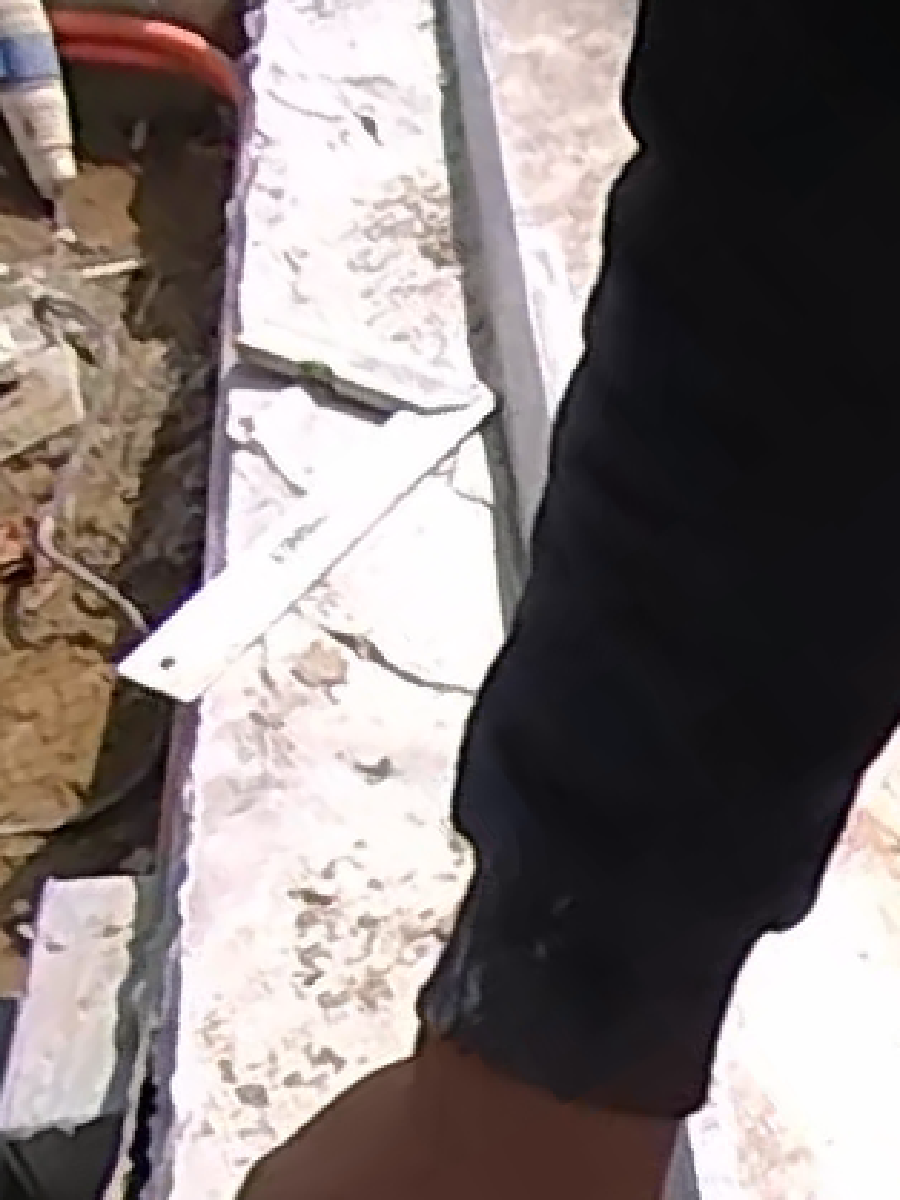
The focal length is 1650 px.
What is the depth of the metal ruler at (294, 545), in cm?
78.3
